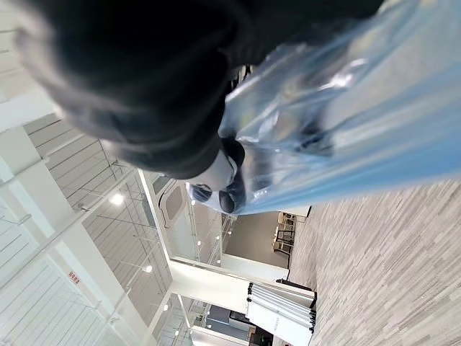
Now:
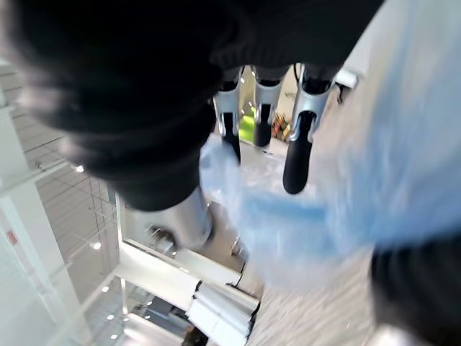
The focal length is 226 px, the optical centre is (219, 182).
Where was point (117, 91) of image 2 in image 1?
on the gripper
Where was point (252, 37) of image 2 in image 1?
on the gripper
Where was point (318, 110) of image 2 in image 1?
moved
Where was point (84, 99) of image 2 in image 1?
on the gripper
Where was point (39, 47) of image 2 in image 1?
on the gripper
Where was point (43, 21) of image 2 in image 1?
on the gripper
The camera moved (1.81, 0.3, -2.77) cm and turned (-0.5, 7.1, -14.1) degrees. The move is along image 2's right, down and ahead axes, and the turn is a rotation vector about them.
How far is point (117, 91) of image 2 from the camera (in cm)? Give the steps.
Match in image 1: it moves with the camera, so can't triangulate
Estimated depth ~ 3.6 cm
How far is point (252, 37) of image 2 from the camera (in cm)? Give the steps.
Match in image 1: it moves with the camera, so can't triangulate
Estimated depth ~ 4.3 cm
